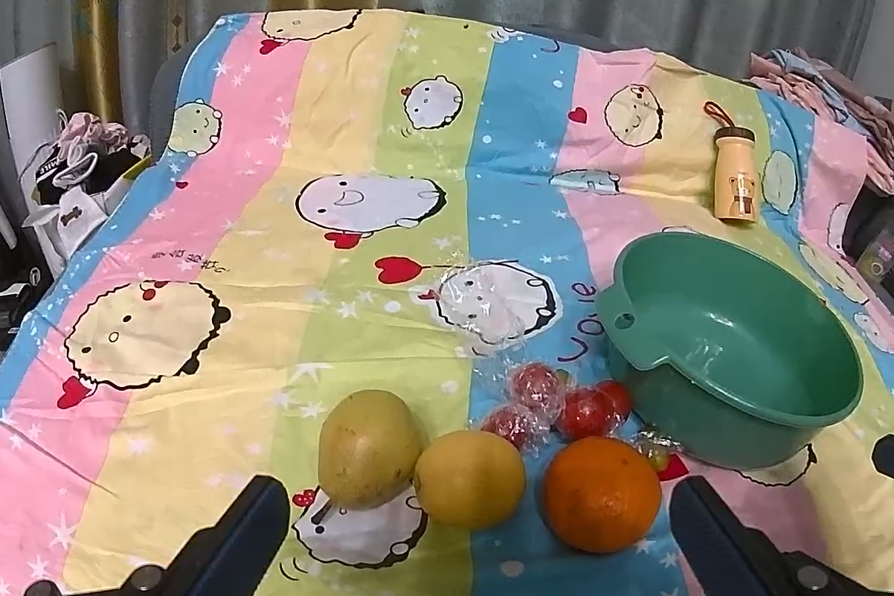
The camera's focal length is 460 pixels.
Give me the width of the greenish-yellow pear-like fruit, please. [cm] 5.4
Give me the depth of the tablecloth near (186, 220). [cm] 40.4
